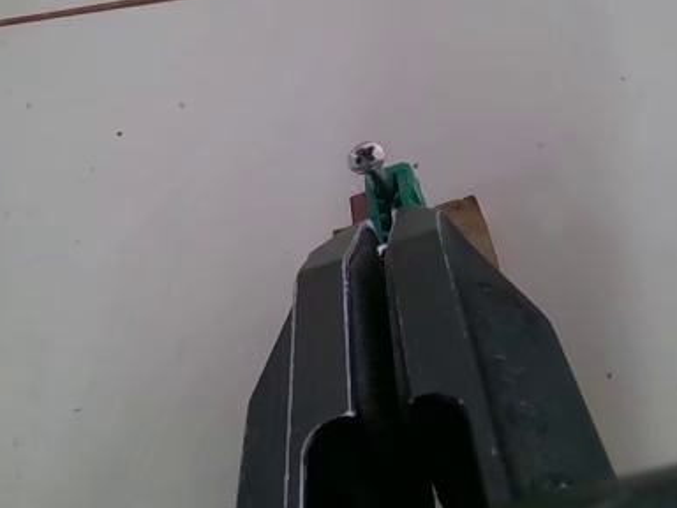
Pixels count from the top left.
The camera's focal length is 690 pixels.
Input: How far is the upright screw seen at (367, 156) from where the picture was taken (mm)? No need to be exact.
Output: 111 millimetres
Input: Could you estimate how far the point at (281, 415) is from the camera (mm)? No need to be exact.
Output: 68 millimetres
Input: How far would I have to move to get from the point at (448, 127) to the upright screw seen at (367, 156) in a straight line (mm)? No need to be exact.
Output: 36 millimetres
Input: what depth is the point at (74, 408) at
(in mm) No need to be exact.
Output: 125 millimetres
